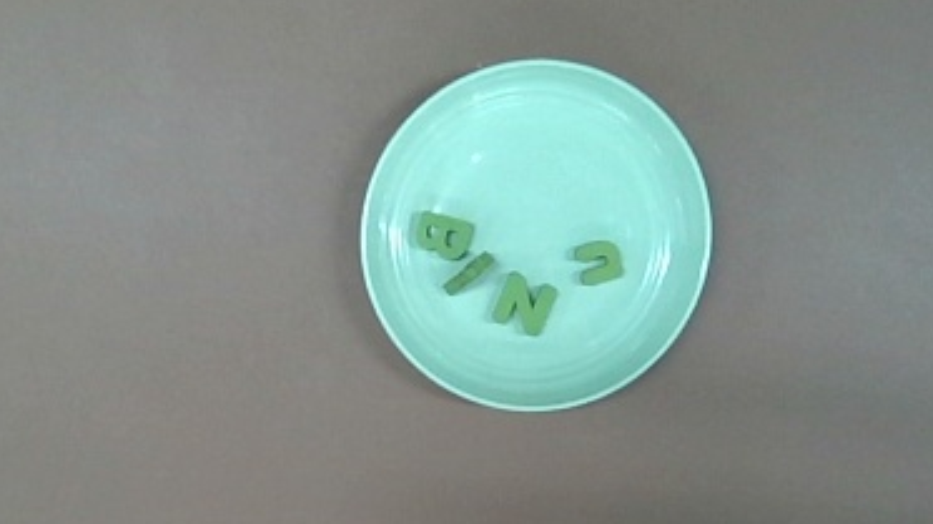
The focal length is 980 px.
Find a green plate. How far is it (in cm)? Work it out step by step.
Pixel: (537, 164)
Edges: (362, 235), (711, 235)
Size in the image = 711 - 362 = 349 px
Physical size ≈ 20.0 cm
Depth = focal length * physical size / size in the image = 980 * 20.0 / 349 = 56.2 cm
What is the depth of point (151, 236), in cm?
59.4
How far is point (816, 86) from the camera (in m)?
0.560
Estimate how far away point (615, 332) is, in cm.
57.7
